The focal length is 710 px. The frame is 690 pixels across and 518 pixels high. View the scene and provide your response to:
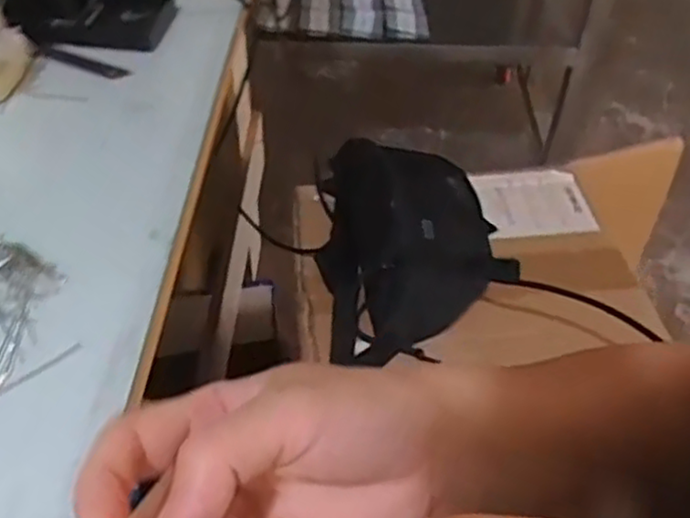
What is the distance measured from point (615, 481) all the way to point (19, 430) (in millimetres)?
276

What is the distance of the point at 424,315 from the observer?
0.70 m

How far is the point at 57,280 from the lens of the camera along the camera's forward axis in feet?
1.34

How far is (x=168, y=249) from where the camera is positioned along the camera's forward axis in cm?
42.4

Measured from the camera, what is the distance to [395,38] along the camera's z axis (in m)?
1.33

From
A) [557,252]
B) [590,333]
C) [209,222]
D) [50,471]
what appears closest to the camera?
[50,471]

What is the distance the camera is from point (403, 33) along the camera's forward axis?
4.341ft

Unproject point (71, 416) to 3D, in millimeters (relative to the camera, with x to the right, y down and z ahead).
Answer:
(-136, 78, 353)

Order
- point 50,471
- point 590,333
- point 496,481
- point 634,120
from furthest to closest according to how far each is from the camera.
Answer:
point 634,120 → point 590,333 → point 50,471 → point 496,481

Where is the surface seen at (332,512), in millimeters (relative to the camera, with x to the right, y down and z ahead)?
(-5, 87, 252)

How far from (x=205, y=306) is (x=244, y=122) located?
322 millimetres

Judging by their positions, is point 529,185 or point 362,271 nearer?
point 362,271

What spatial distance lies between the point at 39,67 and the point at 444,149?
4.477 ft

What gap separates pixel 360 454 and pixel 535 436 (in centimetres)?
10.2

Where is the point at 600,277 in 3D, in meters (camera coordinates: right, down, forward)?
(0.263, 0.018, 0.759)

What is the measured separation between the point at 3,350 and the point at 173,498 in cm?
21.6

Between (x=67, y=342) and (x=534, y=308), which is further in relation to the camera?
(x=534, y=308)

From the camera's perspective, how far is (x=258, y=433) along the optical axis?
8.59 inches

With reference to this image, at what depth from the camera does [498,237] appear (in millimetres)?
785

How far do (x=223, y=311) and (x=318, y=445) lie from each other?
3.078ft

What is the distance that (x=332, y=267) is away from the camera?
29.57 inches

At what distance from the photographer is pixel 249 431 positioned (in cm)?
21.8
